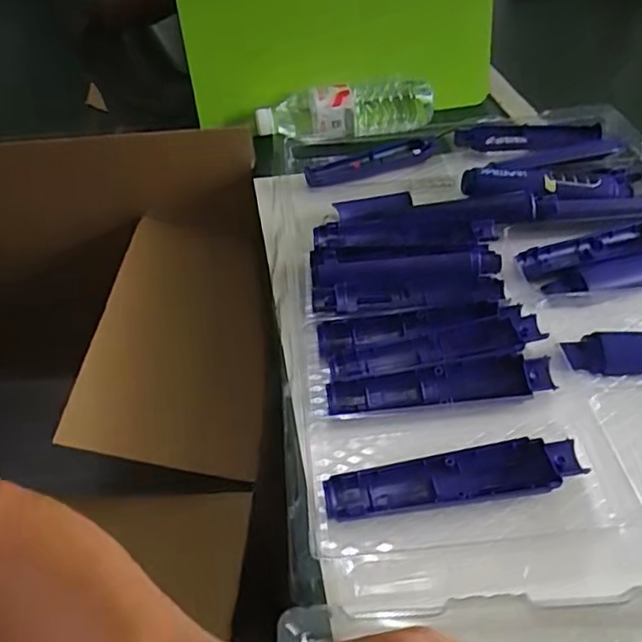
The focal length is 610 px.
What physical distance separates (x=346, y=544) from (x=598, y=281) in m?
0.323

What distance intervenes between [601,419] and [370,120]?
522 mm

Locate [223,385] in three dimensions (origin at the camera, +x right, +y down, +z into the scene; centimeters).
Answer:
(-12.1, 8.0, 77.4)

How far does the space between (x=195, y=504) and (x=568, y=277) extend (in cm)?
39.6

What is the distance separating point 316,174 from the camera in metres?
0.712

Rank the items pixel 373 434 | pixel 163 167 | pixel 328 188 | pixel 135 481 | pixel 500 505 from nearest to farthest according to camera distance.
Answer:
pixel 500 505
pixel 373 434
pixel 135 481
pixel 328 188
pixel 163 167

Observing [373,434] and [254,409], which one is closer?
[373,434]

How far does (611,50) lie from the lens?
139.1cm

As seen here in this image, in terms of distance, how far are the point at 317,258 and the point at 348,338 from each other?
0.090 metres

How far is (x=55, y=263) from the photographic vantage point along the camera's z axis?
3.151 feet

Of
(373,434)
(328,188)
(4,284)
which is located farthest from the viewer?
(4,284)

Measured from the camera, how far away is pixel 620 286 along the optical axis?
0.544m

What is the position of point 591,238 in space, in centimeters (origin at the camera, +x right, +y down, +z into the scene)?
(26.4, -8.1, 58.9)

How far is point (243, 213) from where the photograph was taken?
0.829 m

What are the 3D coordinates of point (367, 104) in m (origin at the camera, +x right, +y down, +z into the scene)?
(0.062, -0.288, 0.798)

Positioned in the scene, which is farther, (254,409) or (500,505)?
(254,409)

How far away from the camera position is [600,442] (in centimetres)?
42.8

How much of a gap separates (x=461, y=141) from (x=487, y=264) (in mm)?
254

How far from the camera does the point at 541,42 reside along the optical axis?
139.3 centimetres

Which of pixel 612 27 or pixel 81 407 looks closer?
pixel 81 407

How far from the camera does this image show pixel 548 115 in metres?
0.774

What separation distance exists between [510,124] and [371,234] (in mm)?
307

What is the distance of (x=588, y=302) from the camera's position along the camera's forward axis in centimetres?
52.5
